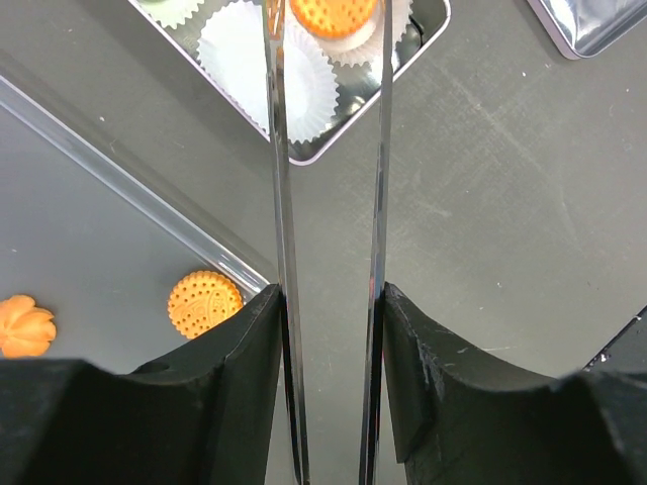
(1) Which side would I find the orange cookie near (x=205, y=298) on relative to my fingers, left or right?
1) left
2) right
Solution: 1) left
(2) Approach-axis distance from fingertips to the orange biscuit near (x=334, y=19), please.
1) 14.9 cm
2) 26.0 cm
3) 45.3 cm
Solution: 1) 14.9 cm
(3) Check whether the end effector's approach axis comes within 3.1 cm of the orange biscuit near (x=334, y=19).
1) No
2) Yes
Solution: 1) No
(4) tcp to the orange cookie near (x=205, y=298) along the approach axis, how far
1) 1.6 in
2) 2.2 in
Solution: 2) 2.2 in
